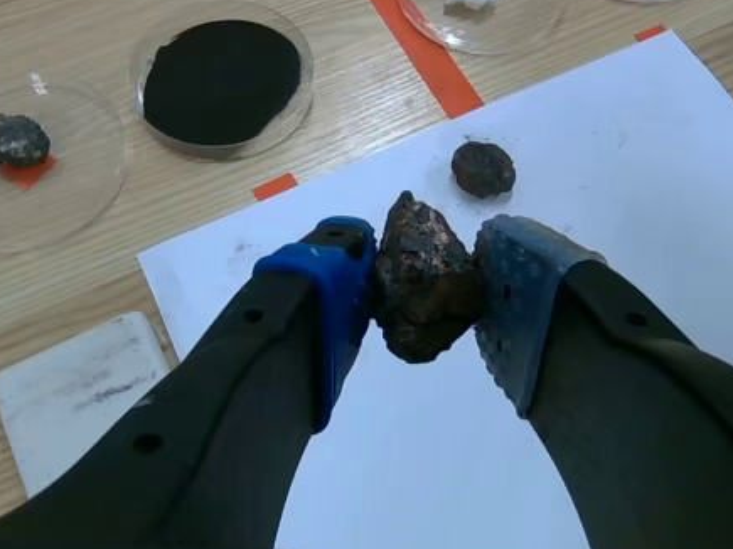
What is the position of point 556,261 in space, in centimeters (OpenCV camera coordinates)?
(3.1, -0.2, 10.9)

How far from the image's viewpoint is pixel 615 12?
35.3cm

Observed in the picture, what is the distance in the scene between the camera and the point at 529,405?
0.125m

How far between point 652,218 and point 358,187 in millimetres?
137

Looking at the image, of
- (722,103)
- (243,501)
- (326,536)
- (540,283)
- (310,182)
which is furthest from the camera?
(722,103)

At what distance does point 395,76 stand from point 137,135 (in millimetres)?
130

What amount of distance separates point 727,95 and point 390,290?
11.26 inches

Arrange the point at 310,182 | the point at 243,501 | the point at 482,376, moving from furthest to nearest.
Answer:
the point at 310,182 > the point at 482,376 > the point at 243,501

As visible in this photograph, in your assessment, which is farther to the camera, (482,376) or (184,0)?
(184,0)

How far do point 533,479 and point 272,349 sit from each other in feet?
0.627

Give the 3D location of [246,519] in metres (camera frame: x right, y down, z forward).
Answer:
(-0.017, 0.034, 0.093)

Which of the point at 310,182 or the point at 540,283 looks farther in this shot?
the point at 310,182

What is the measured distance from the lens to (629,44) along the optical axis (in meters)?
0.345

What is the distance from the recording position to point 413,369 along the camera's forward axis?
27.3 centimetres

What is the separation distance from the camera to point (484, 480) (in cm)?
25.6

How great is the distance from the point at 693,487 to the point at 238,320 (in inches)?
2.59

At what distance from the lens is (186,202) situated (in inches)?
11.84

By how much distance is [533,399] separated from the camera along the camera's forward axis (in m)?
0.123

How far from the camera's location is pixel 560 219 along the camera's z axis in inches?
11.90

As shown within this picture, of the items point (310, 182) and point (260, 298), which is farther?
point (310, 182)

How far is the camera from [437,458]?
0.850ft

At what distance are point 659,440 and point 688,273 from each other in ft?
0.765

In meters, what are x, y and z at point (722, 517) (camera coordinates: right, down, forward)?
(0.041, 0.028, 0.076)
